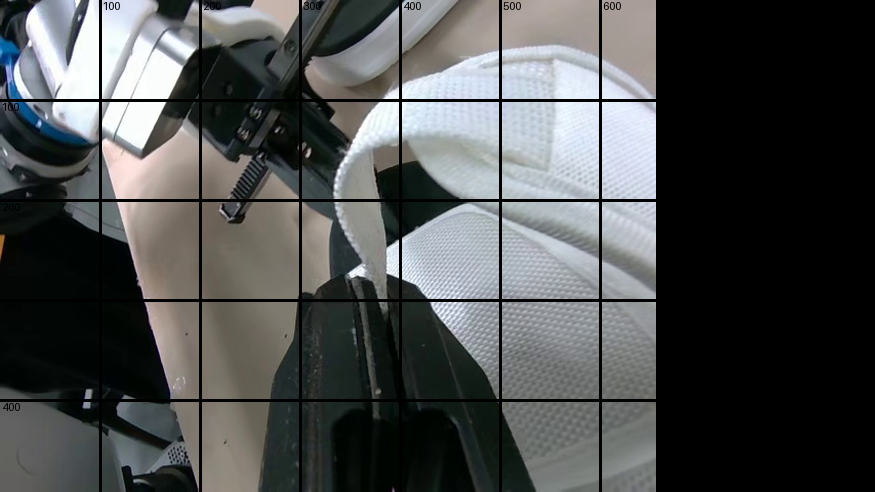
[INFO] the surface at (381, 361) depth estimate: 0.064 m
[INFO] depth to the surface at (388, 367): 0.064 m
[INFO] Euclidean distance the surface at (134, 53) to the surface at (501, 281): 0.125 m
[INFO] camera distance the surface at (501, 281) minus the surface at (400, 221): -0.063 m
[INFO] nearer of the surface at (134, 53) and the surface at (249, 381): the surface at (134, 53)
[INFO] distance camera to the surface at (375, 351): 0.065 m
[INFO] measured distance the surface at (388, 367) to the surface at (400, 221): 0.117 m
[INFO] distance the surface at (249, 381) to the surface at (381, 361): 0.177 m
